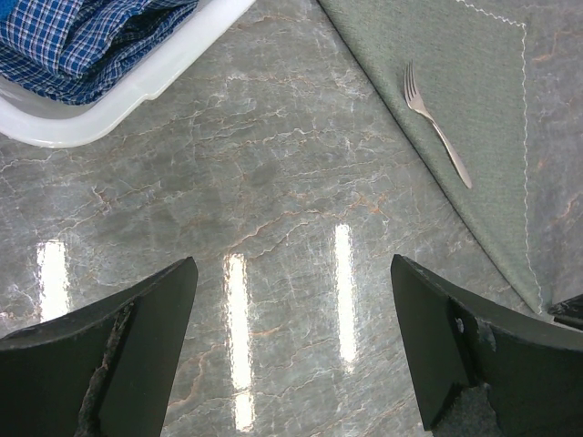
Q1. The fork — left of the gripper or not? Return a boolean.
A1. False

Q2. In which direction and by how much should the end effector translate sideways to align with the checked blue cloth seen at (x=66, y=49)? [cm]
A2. Left: 13.1 centimeters.

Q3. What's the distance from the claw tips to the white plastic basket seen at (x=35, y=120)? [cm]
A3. 14.5 centimeters.

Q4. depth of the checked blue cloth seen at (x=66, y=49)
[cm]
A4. 20.3 centimeters.

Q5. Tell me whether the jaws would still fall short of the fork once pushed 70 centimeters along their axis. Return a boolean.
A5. False

